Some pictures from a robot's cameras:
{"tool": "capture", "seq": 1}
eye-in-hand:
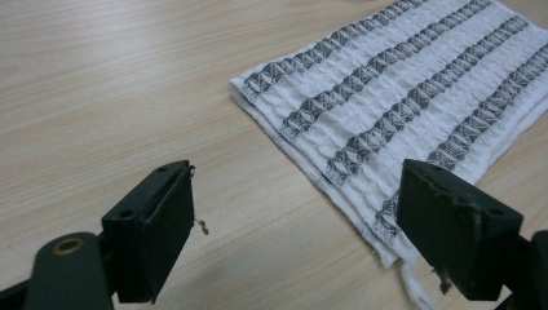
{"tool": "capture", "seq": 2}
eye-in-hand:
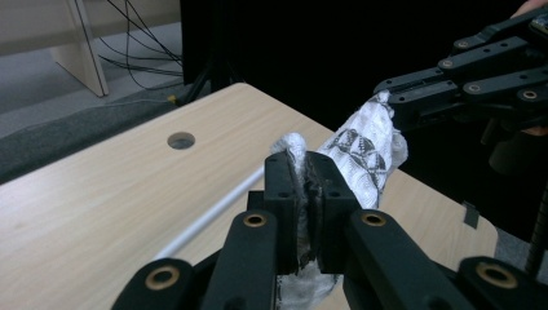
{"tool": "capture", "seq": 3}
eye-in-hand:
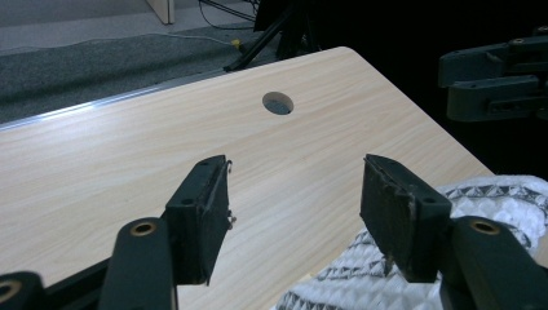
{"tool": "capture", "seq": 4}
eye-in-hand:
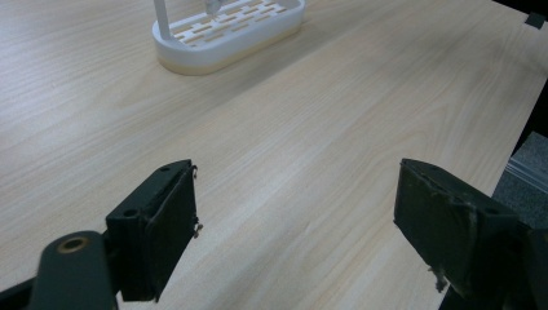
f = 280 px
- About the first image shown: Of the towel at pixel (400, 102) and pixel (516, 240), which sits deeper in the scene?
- The towel at pixel (400, 102).
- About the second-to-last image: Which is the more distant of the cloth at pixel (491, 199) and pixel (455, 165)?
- Pixel (455, 165).
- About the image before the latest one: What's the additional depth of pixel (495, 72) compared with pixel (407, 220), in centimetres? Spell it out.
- Thirteen centimetres.
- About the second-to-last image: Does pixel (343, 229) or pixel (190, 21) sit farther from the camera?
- Pixel (190, 21).
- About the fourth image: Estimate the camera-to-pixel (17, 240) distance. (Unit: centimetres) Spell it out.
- Fourteen centimetres.
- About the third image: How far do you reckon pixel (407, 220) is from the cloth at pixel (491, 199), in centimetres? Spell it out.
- Eleven centimetres.
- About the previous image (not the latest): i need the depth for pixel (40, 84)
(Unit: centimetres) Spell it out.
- One hundred nine centimetres.
